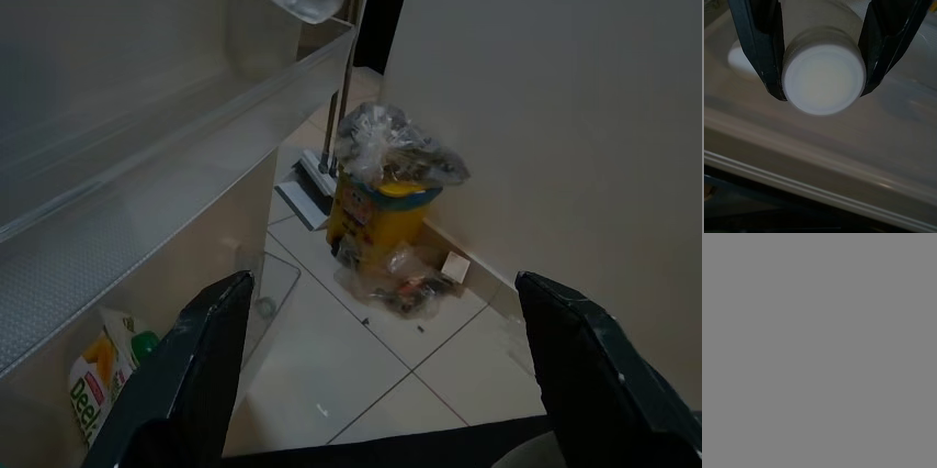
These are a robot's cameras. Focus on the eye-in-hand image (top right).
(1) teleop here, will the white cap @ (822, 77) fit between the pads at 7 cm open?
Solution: yes
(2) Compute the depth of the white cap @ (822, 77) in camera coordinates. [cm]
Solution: 7.9 cm
